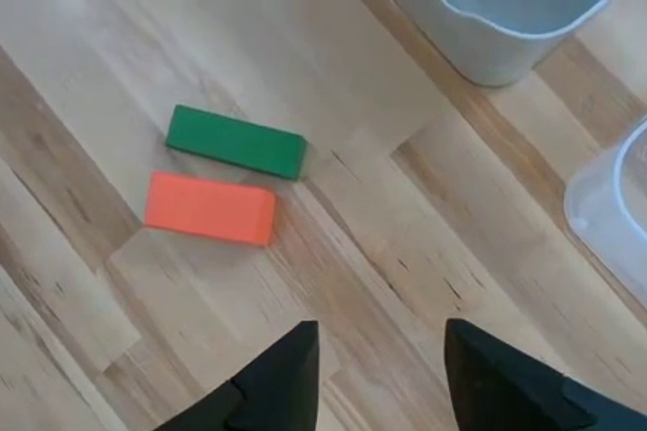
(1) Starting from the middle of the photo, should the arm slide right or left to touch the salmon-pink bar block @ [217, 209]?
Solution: left
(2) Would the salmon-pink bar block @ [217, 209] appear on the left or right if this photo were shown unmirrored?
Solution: left
